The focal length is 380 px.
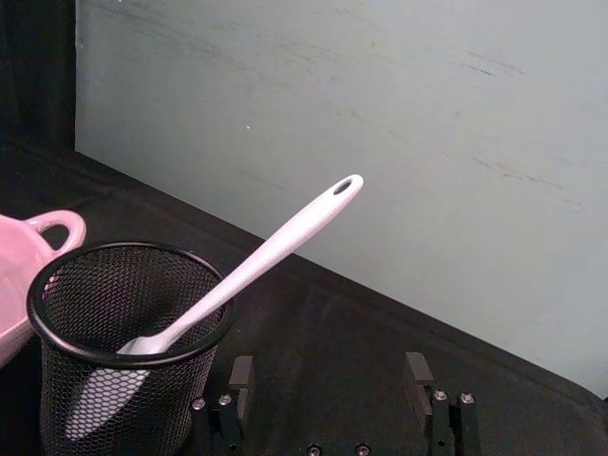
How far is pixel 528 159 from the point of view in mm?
600

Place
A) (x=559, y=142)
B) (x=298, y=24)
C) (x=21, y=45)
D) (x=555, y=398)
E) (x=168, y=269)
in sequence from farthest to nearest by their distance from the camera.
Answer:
(x=21, y=45), (x=298, y=24), (x=559, y=142), (x=555, y=398), (x=168, y=269)

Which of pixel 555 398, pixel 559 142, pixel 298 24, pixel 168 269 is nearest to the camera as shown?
pixel 168 269

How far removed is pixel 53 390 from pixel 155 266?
7.7 cm

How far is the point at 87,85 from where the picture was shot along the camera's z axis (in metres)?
0.79

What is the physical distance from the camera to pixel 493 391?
35.6 centimetres

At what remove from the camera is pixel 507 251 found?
665 millimetres

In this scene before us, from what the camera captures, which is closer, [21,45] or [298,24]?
[298,24]

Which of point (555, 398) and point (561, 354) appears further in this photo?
point (561, 354)

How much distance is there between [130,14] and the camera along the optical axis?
0.71 meters

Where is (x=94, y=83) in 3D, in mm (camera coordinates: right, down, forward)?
(-442, -308, 784)

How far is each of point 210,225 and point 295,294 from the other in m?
0.14

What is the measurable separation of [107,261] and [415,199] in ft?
1.87

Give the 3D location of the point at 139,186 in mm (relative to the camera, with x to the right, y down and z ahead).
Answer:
(-207, -53, 468)

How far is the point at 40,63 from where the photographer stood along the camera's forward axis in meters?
0.72

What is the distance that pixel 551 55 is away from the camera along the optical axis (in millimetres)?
540

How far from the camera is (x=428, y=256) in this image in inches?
28.04

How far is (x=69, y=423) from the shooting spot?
17.4 cm

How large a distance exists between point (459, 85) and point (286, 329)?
48.4cm

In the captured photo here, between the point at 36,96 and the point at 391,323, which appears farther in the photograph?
the point at 36,96

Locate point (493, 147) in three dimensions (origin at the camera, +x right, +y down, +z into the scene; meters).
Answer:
(0.311, -0.133, 0.609)

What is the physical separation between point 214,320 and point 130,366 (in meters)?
0.05

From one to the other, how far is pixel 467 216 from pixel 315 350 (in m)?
0.46
